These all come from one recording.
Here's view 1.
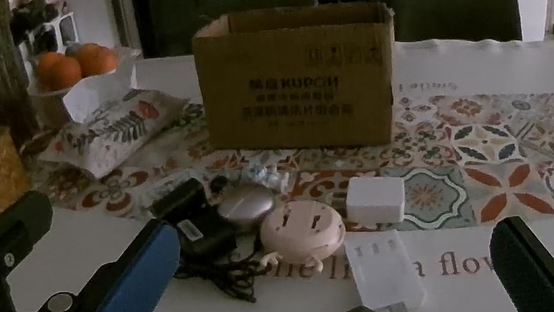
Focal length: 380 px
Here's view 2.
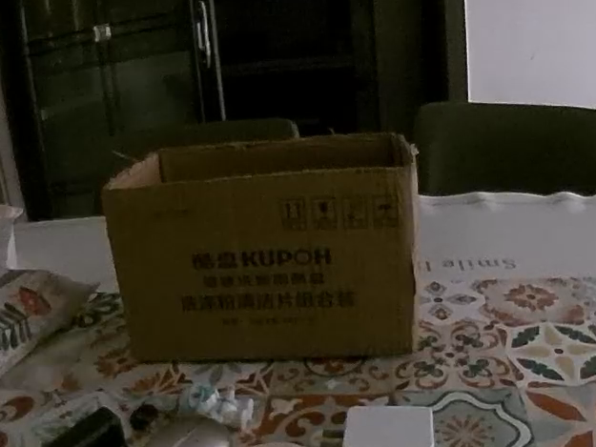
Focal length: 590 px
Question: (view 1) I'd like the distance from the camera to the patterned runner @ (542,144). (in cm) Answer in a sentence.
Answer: Seen from the camera, the patterned runner @ (542,144) lies at a depth of 42.8cm.

